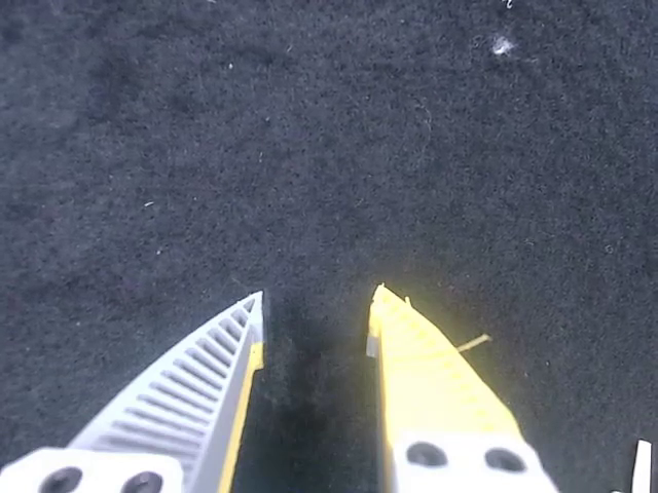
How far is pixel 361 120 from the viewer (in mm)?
158

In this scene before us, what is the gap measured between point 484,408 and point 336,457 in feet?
0.268

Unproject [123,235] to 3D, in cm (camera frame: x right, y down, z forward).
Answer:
(-6.1, -0.3, 13.9)

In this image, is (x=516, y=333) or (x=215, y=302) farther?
(x=516, y=333)

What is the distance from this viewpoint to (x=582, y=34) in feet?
0.591

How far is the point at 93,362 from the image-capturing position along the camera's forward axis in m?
0.136

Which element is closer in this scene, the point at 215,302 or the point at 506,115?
the point at 215,302

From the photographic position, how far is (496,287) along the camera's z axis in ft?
0.558

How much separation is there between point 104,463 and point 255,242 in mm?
86

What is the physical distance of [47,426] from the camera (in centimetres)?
13.3

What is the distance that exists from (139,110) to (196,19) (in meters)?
0.034

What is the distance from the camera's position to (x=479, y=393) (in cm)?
9.2

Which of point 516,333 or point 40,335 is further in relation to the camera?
point 516,333

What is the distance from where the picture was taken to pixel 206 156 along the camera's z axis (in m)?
0.145

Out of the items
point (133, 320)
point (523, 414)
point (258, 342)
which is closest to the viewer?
point (258, 342)

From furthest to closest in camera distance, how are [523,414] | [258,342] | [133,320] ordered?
[523,414], [133,320], [258,342]

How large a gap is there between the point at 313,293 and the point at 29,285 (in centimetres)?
8.3

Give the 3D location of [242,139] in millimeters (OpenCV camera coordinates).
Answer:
(-27, -34, 148)

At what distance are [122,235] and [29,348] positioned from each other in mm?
41

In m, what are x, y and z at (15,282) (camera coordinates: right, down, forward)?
(-0.088, 0.010, 0.132)

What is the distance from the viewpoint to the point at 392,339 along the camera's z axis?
11.0 cm

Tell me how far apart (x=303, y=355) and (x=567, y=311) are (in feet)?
0.336

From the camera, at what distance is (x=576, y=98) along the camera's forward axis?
17.9 cm
